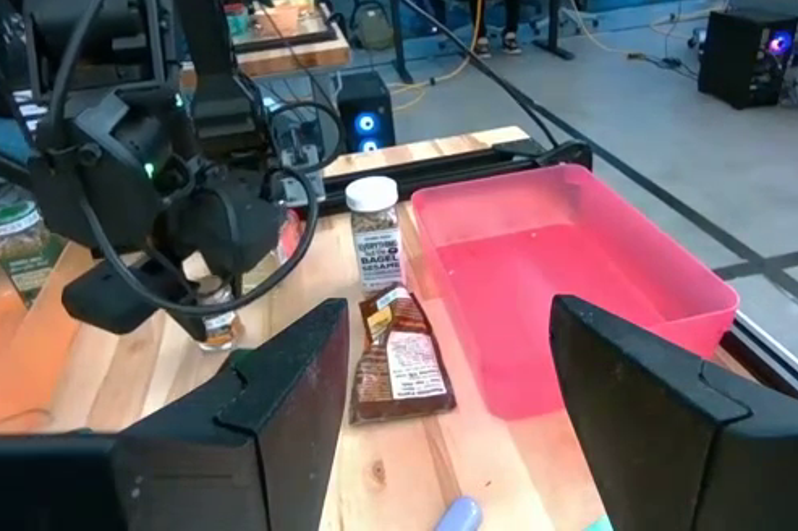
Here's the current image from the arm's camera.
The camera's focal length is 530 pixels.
To grasp the brown packet at pixel (x=400, y=360), the jaws have to slide left.
Aligning the TCP with the white-lidded jar at pixel (x=373, y=232) requires a shift to the left.
Ignoring sideways offset, the white-lidded jar at pixel (x=373, y=232) is ahead of the fingertips along the tool axis by 35.3 cm.
